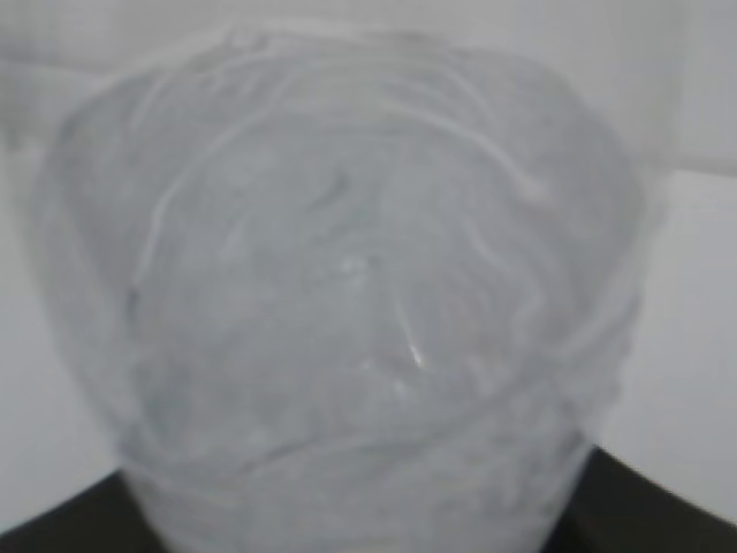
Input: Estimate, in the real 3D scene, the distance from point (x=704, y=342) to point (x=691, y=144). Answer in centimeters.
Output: about 16.1cm
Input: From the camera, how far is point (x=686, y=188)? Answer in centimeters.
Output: about 37.7cm
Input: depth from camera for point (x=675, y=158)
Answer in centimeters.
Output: about 38.2cm
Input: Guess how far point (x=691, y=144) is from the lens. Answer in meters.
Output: about 0.373m
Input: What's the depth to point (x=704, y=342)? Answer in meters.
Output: about 0.271m
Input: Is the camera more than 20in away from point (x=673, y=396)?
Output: no
